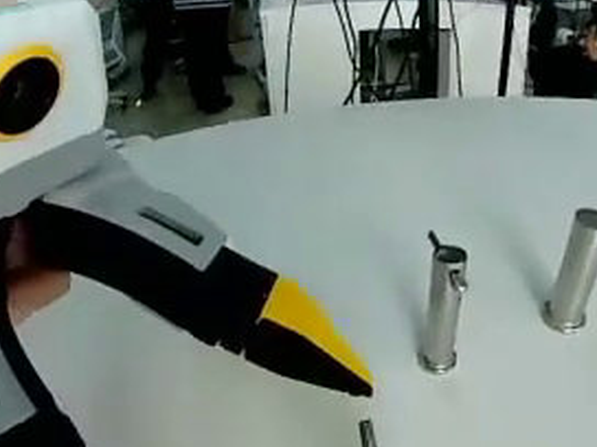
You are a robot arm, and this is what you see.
Question: So how far away from us is the spot at pixel column 343, row 141 in this picture?
1) 0.437m
2) 0.649m
Answer: 1)

Question: Could you work out the distance between the spot at pixel column 132, row 347 and the spot at pixel column 343, row 141?
1) 0.194m
2) 0.279m
Answer: 2)

Question: How far is the spot at pixel column 132, row 228 from me, looking through this camera?
1) 0.147m
2) 0.260m
Answer: 1)

